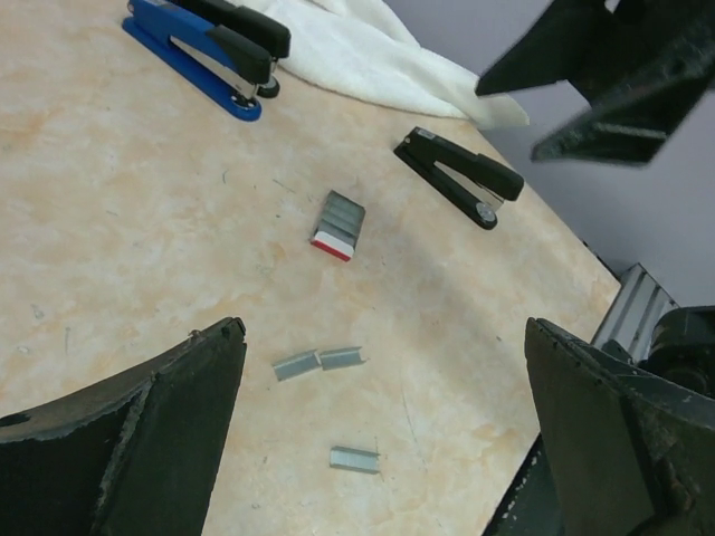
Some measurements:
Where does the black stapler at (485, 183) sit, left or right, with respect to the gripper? For the black stapler at (485, 183), it's right.
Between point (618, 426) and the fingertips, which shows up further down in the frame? Point (618, 426) is further down in the frame.
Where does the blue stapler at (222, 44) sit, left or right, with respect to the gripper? For the blue stapler at (222, 44), it's left.
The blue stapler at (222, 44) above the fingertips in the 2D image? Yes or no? Yes.
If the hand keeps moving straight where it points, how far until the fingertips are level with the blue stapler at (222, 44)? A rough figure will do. The blue stapler at (222, 44): 36 centimeters.
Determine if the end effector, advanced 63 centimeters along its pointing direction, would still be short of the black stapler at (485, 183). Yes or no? No
